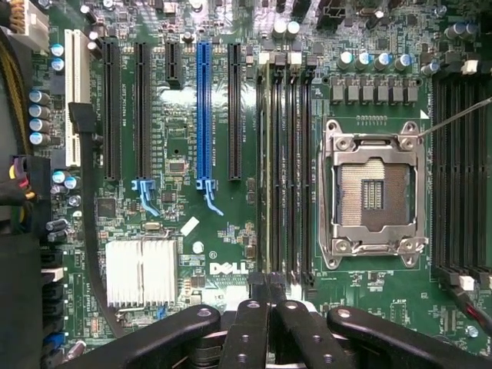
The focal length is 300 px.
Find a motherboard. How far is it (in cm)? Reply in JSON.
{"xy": [192, 93], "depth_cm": 20.4}
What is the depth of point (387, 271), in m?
0.212
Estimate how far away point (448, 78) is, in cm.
20.1
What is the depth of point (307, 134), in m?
0.206
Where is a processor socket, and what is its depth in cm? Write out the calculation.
Location: (373, 191)
Endpoints: (370, 135), (373, 255)
Apparent size = √((373 − 370)² + (255 − 135)²) = 120 px
Actual size ≈ 8.3 cm
Depth = focal length × actual size / apparent size = 300 × 8.3 / 120 = 20.8 cm
